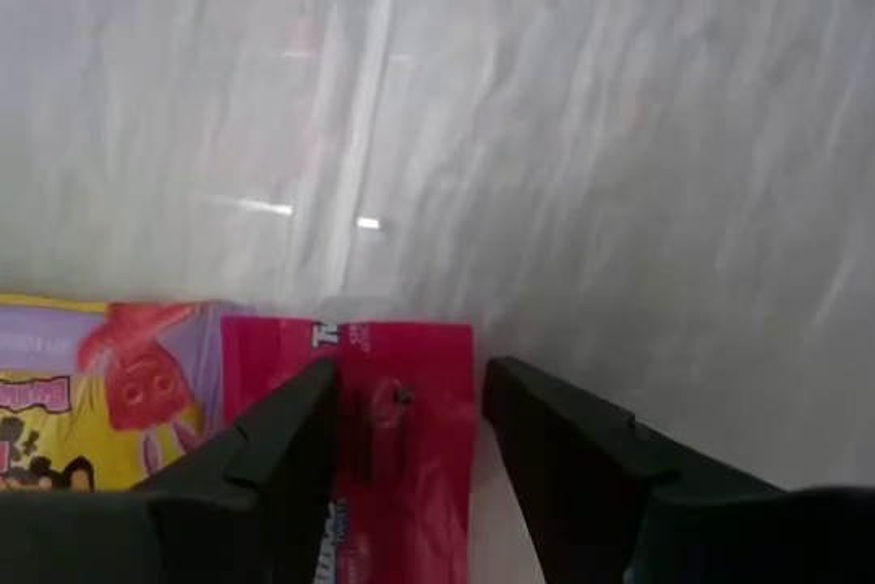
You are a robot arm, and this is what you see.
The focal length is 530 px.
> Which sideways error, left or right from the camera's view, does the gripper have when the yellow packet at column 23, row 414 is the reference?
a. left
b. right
b.
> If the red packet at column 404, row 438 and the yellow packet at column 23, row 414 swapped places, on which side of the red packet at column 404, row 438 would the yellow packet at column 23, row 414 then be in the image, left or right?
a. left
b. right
b.
